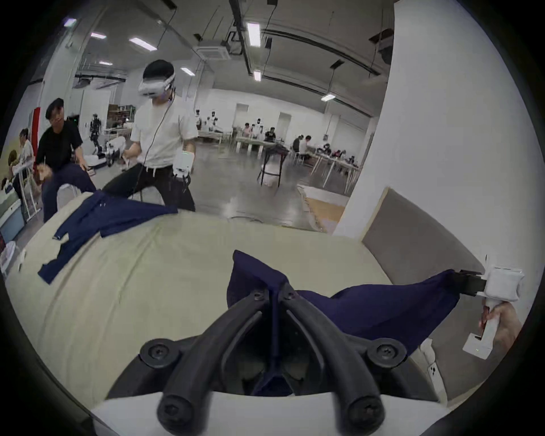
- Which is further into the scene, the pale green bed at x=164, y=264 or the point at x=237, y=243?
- The point at x=237, y=243
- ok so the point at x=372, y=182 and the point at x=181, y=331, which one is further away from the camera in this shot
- The point at x=372, y=182
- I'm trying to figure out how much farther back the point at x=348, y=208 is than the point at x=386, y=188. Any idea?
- About 40.9 centimeters
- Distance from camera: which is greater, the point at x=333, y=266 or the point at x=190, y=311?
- The point at x=333, y=266
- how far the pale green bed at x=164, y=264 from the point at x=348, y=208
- About 136.0 centimeters
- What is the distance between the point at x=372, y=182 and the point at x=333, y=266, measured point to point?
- About 74.9 centimeters
